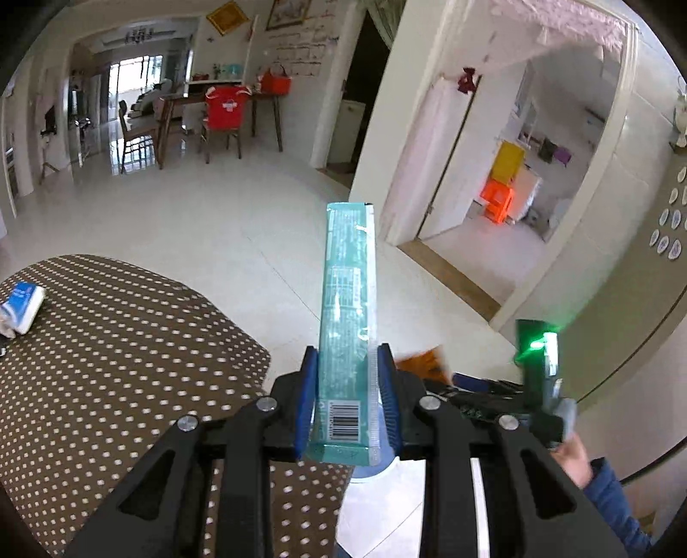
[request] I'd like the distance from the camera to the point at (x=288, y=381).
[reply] 90 mm
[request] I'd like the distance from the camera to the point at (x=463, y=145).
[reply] 1538 mm
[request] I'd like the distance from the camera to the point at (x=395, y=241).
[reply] 1834 mm
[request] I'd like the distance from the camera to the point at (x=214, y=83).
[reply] 2781 mm
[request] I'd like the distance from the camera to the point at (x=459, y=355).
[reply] 1243 mm
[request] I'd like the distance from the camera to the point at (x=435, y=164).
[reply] 1514 mm
